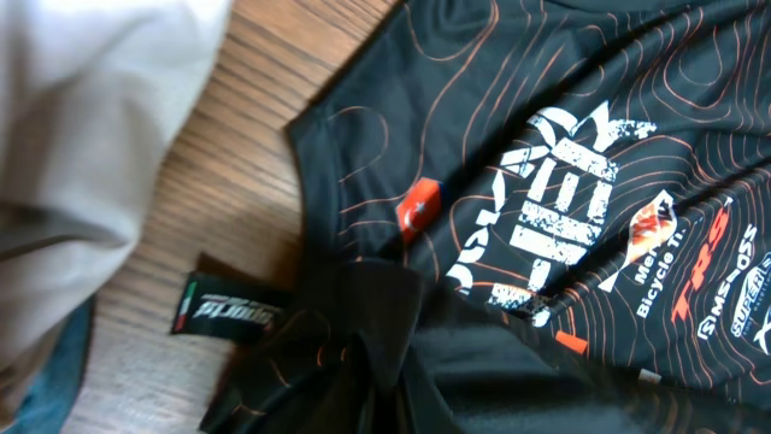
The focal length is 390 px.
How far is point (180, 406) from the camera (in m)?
0.175
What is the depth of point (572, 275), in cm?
22.6
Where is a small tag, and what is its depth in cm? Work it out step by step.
Position in the image: (229, 309)
Edges: (181, 302), (273, 319)
Span in the image = sqrt((273 - 181)^2 + (319 - 302)^2) = 94 px
Physical span: about 4.0 cm
Depth = focal length * physical span / span in the image = 390 * 4.0 / 94 = 16.6 cm
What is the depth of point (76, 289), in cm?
11.5
